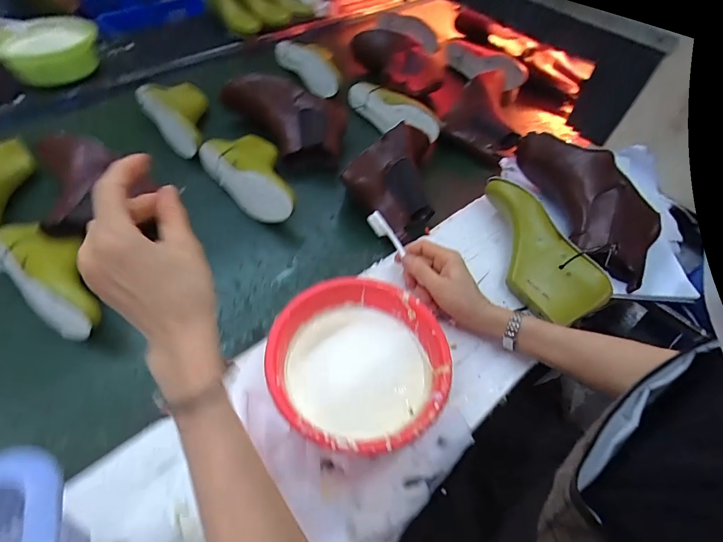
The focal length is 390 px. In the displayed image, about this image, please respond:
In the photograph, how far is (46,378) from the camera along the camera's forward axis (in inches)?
19.16

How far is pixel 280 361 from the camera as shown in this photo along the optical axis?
1.336ft

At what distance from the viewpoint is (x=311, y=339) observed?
0.459 metres

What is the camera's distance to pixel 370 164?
644 millimetres

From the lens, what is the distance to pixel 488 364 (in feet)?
1.636

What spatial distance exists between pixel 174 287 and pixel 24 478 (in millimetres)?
149

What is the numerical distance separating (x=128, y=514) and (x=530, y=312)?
1.715 ft

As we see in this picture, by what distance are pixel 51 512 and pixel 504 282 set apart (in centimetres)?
54.3

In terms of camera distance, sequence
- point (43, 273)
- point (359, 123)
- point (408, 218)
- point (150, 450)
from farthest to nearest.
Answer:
point (359, 123)
point (408, 218)
point (43, 273)
point (150, 450)

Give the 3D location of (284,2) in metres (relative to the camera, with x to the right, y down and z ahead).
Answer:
(-0.208, -0.724, 1.053)

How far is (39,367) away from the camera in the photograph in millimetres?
488

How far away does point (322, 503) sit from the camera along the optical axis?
383 mm

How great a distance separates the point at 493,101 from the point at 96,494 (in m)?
0.976

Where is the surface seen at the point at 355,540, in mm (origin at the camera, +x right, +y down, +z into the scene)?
(-5, 256, 370)

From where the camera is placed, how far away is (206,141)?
700 mm

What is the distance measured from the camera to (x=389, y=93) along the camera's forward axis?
0.845 meters

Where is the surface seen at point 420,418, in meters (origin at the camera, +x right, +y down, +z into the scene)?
(0.058, 0.145, 0.383)

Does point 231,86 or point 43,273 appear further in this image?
point 231,86

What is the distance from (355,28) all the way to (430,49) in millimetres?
491

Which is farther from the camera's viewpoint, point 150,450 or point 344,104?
point 344,104

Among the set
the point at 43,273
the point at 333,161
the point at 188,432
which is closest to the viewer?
the point at 188,432

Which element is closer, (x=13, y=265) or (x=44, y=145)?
(x=13, y=265)

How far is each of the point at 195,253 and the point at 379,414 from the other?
0.858 feet
